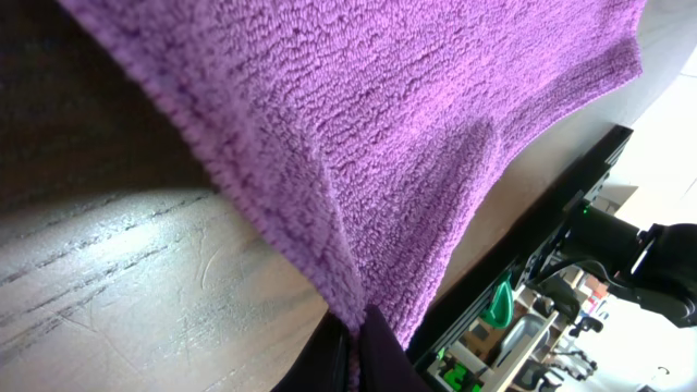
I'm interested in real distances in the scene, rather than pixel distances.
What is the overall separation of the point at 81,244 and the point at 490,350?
1.985m

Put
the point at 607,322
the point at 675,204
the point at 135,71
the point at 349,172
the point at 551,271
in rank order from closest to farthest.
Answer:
the point at 135,71 → the point at 349,172 → the point at 551,271 → the point at 675,204 → the point at 607,322

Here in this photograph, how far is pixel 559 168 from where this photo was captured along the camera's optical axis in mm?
376

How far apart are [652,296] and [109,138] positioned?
0.438 metres

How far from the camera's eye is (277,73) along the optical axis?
0.300ft

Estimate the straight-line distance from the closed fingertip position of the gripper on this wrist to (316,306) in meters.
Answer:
0.078

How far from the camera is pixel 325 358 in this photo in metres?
0.064

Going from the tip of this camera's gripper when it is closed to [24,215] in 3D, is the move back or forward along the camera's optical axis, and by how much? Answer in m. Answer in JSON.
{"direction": "back", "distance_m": 0.024}

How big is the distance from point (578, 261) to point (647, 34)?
242 millimetres

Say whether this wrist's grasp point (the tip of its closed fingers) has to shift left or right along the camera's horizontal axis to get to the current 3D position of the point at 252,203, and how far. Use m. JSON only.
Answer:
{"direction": "left", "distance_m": 0.027}

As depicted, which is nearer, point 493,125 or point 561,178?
point 493,125

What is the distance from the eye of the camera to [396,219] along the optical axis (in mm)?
151

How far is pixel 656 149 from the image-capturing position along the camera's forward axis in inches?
126.33

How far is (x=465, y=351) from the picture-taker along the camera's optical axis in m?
1.574

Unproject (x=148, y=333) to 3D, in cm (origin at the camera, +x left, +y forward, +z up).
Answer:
(6.3, 10.8, -4.2)

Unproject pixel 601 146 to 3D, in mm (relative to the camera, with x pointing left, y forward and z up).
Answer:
(-324, 454, 65)

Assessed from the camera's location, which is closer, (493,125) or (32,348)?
(32,348)

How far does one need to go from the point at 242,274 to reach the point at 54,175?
2.58 inches

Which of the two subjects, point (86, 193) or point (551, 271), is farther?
point (551, 271)

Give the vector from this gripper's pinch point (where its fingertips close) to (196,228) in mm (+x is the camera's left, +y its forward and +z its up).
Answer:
(43, 6, 25)

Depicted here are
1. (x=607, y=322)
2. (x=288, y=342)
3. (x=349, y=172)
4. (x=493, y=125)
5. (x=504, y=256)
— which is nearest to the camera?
(x=349, y=172)

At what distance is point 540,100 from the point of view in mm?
226

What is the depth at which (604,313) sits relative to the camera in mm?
3600

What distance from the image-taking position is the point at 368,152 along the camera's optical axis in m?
0.129

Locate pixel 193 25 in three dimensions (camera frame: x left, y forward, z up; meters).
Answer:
(0.033, 0.073, 0.036)

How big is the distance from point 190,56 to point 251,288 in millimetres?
85

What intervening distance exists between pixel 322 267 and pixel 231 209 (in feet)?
0.108
